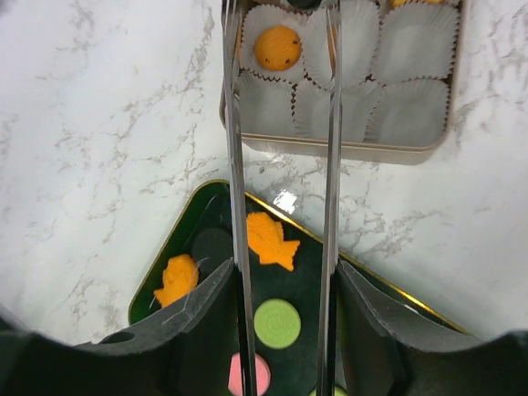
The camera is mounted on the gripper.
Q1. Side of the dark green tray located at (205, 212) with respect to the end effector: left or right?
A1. left

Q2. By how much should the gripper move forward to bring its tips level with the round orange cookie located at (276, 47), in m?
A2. 0.259

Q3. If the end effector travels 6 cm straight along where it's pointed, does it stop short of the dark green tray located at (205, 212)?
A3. Yes

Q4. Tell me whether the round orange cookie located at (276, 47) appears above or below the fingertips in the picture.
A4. Above

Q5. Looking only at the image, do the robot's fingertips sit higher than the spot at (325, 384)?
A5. Yes

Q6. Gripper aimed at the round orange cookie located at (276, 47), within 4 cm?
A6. Yes

